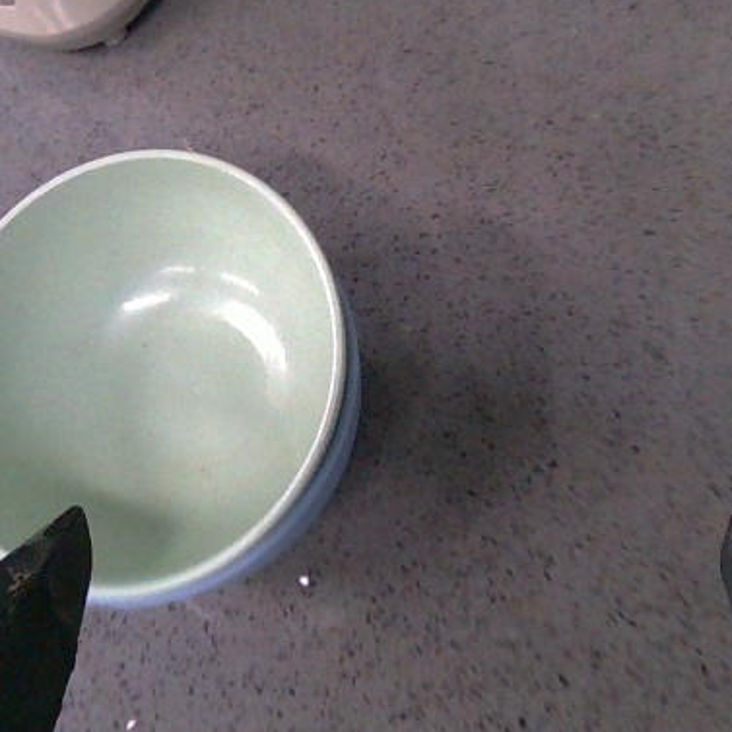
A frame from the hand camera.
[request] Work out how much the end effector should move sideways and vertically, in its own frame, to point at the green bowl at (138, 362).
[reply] Go 0.080 m left and 0.078 m down.
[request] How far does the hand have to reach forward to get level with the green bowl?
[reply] 0.176 m or so.
